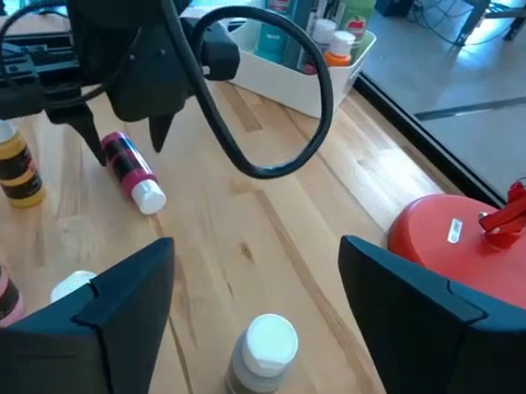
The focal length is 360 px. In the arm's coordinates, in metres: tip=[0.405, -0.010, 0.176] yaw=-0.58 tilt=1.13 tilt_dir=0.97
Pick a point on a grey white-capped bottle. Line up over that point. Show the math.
Grey white-capped bottle: at (264, 350)
Spot straight below the gripper: (244, 363)
Error right in the image ≈ 0.009 m
Error up in the image ≈ 0.003 m
Image right, in the arm's axes = (cos(yaw), sin(yaw)) = (cos(-0.58), sin(-0.58)) = (0.836, -0.548)
Image up, in the arm's axes = (-sin(yaw), cos(yaw)) = (0.548, 0.836)
Move = error right × image right + error up × image up = 0.009 × (0.836, -0.548) + 0.003 × (0.548, 0.836) = (0.009, -0.002) m
Goal = tip + move = (0.405, -0.010) + (0.009, -0.002) = (0.414, -0.012) m
Distance to move = √(0.009² + (-0.002)²) = 0.009 m
Lined up to begin with (within 0.02 m)? 0.009 < 0.02, so yes
